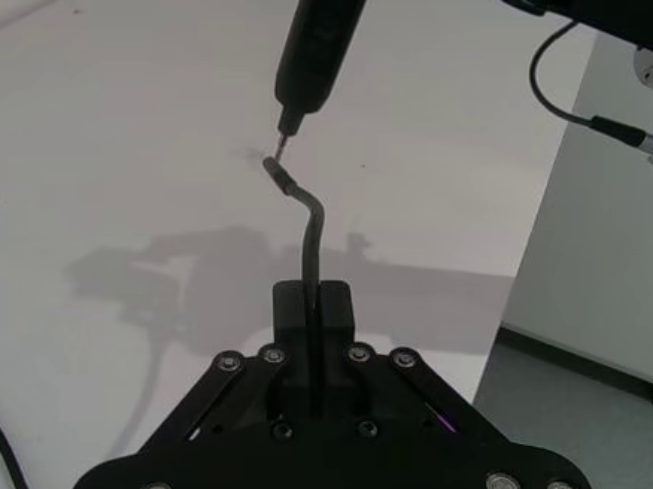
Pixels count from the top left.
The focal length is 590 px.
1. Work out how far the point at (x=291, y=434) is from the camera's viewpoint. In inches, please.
Approximately 4.4 inches.
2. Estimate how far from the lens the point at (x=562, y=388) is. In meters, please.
Maybe 1.154 meters.
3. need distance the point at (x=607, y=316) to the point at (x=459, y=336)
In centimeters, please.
Roughly 83.4 centimeters in a straight line.
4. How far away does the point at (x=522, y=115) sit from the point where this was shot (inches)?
The depth is 22.1 inches.
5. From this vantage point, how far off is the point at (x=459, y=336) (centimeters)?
Approximately 36.4 centimeters.
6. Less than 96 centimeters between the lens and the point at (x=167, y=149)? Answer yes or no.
Yes.
